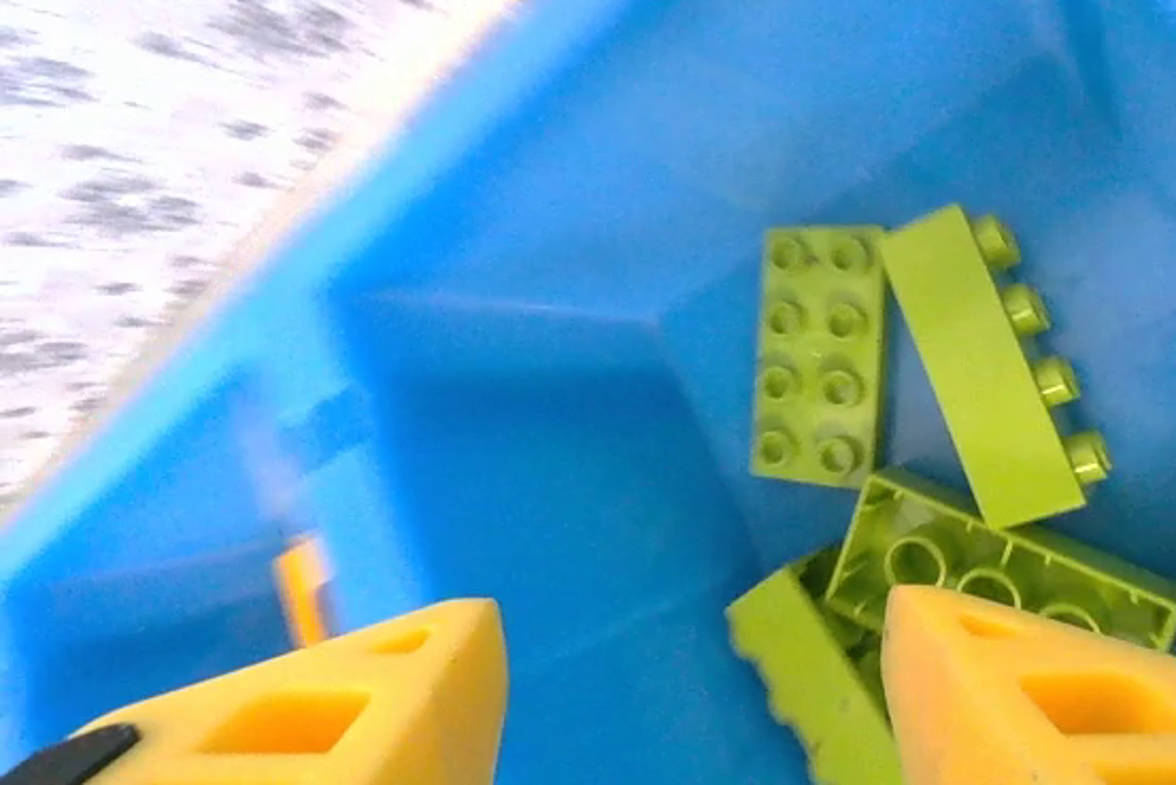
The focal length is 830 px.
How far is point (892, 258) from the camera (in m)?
0.174
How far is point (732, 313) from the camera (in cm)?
22.6
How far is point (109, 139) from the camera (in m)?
0.306
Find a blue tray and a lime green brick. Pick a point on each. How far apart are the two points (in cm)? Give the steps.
Blue tray: pixel (866, 13), depth ≈ 14.9 cm
Lime green brick: pixel (819, 339), depth ≈ 20.4 cm
Offset in the image plane ≈ 6.0 cm
Depth offset = 20.4 − 14.9 = 5.5 cm
Straight-line distance = √(offset in the image plane² + depth offset²) = √(6.0² + 5.5²) = 8.1 cm
